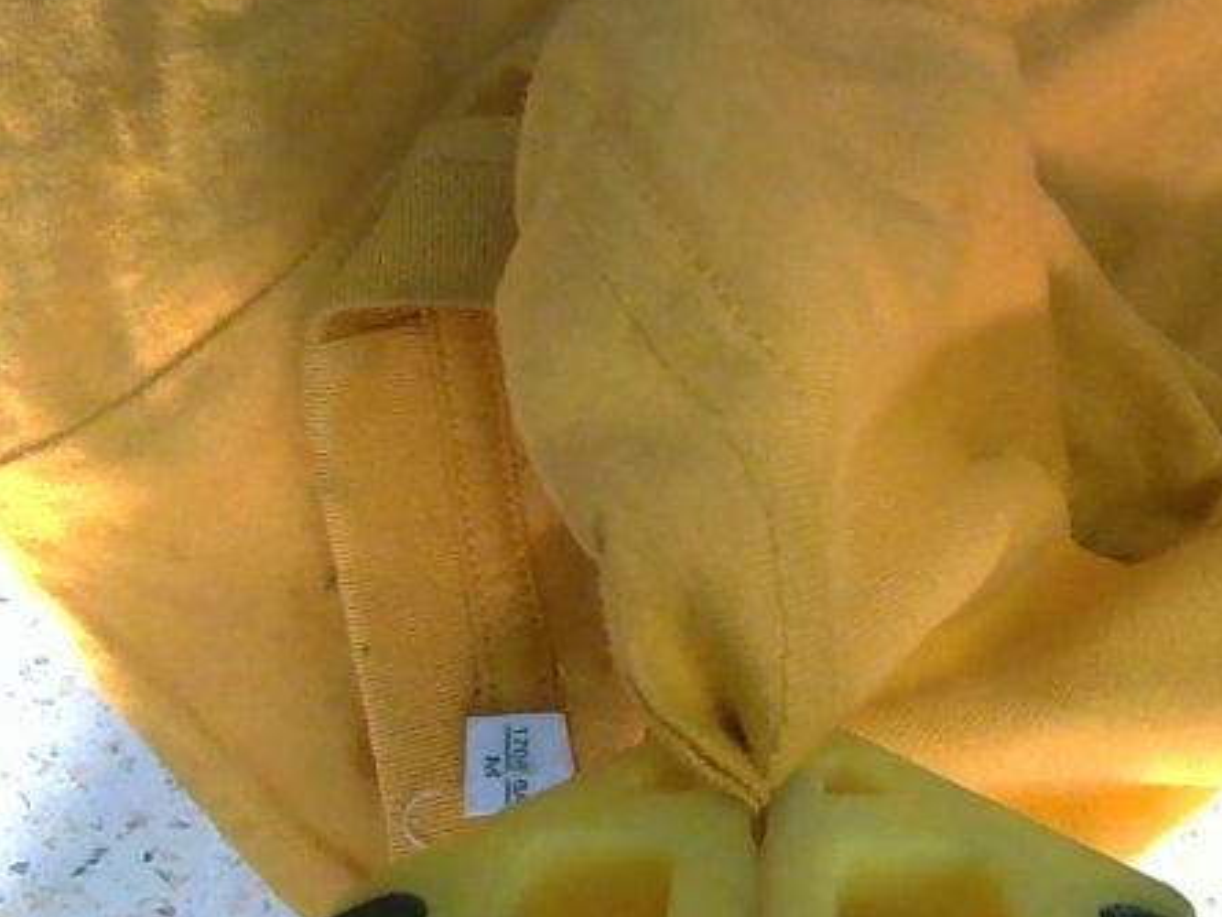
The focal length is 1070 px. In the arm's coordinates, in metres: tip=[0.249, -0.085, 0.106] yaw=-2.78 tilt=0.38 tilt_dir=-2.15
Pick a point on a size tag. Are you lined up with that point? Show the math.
Size tag: pixel (514, 753)
Going straight down, the gripper lands at: (588, 458)
Offset right in the image ≈ -0.018 m
Offset up in the image ≈ -0.038 m
Image right, in the arm's axes = (cos(yaw), sin(yaw)) = (cos(-2.78), sin(-2.78)) = (-0.935, -0.354)
Image up, in the arm's axes = (-sin(yaw), cos(yaw)) = (0.354, -0.935)
Move = offset right × image right + offset up × image up = -0.018 × (-0.935, -0.354) + (-0.038) × (0.354, -0.935) = (0.003, 0.042) m
Goal = tip + move = (0.249, -0.085) + (0.003, 0.042) = (0.252, -0.043) m
Length of the move = √(0.003² + 0.042²) = 0.042 m
Lined up (within 0.02 m)? 0.042 ≥ 0.02, so no
